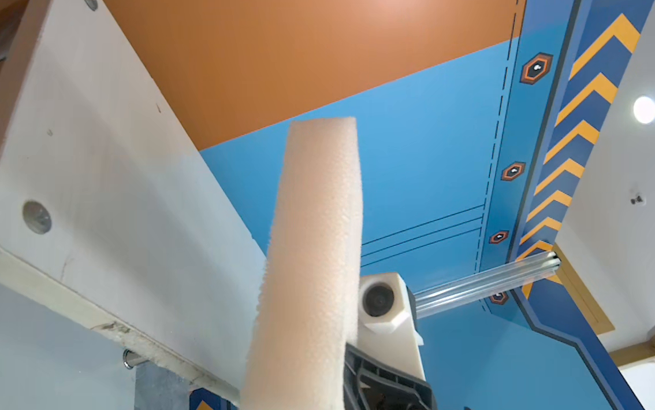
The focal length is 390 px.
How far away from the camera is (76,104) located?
7.74 inches

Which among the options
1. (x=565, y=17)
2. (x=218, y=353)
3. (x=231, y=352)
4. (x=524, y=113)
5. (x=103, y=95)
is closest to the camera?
(x=103, y=95)

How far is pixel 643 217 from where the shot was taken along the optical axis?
207.3 centimetres

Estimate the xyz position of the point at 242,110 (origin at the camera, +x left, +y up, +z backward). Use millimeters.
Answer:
(110, 113, -510)

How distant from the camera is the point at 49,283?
0.146 m

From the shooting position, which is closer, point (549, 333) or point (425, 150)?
point (425, 150)

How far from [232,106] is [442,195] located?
1.342ft

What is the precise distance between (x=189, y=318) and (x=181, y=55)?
310mm

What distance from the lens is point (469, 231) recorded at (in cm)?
82.3

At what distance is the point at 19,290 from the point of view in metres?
0.144

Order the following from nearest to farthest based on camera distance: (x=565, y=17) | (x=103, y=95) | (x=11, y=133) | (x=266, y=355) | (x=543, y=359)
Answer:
1. (x=266, y=355)
2. (x=11, y=133)
3. (x=103, y=95)
4. (x=565, y=17)
5. (x=543, y=359)

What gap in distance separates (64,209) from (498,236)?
855 millimetres

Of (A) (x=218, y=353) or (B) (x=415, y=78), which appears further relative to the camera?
(B) (x=415, y=78)

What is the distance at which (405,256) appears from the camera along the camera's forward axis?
2.751ft

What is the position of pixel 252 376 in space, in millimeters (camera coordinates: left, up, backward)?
(21, -45, -106)

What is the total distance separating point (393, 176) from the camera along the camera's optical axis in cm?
66.2

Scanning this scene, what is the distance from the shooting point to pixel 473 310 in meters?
0.940

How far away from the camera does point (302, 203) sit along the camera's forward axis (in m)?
0.129

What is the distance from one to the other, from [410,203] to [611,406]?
1.842 ft

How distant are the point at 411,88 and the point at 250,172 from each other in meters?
0.255

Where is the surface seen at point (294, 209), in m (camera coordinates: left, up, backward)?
(0.011, -0.002, -0.128)

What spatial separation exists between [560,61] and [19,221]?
0.642 metres

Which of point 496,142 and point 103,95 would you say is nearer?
point 103,95
